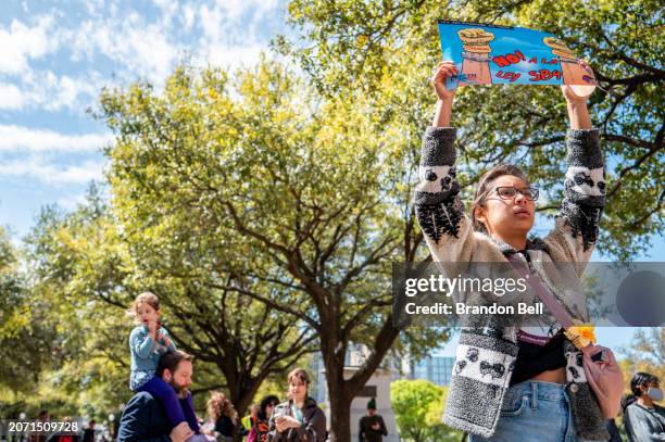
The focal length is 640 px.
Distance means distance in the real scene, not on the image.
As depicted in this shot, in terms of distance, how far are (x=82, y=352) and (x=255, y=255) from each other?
1355 cm

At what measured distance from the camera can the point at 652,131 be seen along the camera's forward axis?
34.1 ft

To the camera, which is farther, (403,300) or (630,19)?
(630,19)

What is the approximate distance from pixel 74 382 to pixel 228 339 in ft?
36.4

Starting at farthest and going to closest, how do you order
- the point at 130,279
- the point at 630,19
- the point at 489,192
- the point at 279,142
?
the point at 130,279, the point at 279,142, the point at 630,19, the point at 489,192

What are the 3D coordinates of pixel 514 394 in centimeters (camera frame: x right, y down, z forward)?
(61, 58, 213)

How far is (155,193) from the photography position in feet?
46.7

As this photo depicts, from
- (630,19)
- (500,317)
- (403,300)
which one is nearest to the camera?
(500,317)

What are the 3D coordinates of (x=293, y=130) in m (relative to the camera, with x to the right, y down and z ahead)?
(-0.91, -2.12, 14.98)

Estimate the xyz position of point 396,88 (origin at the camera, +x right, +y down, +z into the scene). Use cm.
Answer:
(124, -258, 1238)

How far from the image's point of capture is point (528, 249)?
246 cm

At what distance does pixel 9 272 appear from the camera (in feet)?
71.3

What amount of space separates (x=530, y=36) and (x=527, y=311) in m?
1.23

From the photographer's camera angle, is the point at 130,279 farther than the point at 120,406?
No

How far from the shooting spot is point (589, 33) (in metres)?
9.48

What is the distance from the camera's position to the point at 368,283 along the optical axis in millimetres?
18672

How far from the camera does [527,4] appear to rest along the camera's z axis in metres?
10.2

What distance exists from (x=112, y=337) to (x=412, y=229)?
15038mm

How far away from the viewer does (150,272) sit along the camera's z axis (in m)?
16.0

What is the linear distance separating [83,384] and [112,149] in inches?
764

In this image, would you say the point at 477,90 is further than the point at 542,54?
Yes

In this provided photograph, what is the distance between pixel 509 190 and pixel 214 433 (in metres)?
7.81

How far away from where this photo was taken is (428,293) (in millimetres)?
3693
